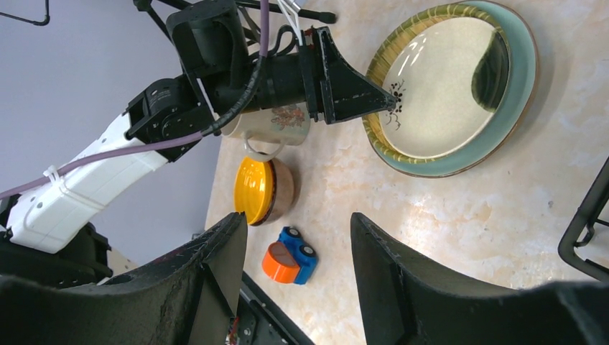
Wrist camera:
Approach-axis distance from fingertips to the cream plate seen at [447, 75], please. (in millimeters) 221 millimeters
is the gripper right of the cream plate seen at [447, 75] No
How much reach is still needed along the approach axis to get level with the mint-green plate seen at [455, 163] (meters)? 0.137 meters
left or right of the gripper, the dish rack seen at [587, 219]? Right
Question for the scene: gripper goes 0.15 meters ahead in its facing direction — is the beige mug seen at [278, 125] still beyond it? Yes
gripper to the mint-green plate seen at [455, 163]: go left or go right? Right
